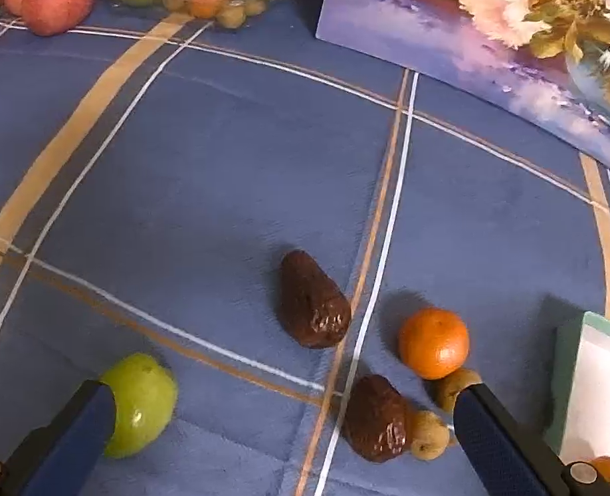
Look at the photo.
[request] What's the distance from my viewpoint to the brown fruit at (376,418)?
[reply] Looks like 177mm.
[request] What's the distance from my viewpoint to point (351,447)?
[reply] Looks like 184mm.
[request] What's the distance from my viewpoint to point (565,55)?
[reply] Looks like 290mm.
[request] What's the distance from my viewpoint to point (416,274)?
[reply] Looks like 246mm.
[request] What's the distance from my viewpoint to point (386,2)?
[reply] Looks like 309mm.
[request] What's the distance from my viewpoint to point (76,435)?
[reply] Looks like 76mm.
